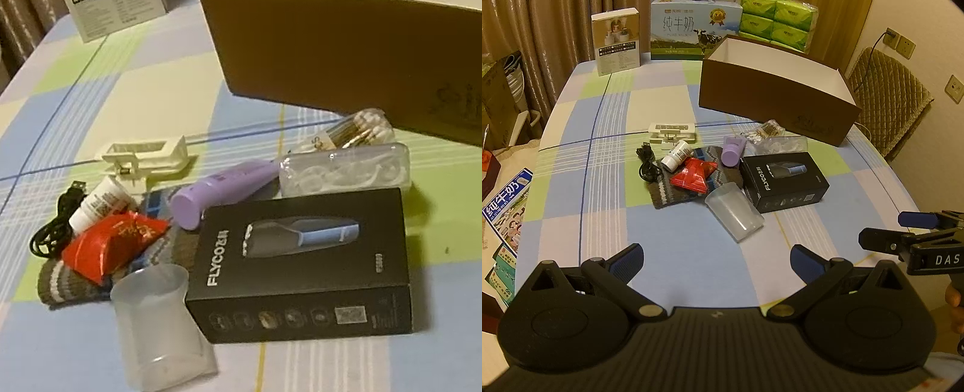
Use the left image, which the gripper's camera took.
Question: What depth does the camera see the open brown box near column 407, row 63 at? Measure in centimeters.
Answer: Approximately 38 centimeters.

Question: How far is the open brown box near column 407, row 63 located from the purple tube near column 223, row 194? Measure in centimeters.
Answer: Approximately 17 centimeters.

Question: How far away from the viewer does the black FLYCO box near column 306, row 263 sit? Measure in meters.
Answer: Approximately 0.29 meters.

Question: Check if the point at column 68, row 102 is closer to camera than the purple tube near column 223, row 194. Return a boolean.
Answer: False

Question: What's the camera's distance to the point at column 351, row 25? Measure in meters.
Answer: Approximately 0.39 meters.

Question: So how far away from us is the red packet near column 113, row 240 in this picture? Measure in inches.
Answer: Approximately 14 inches.

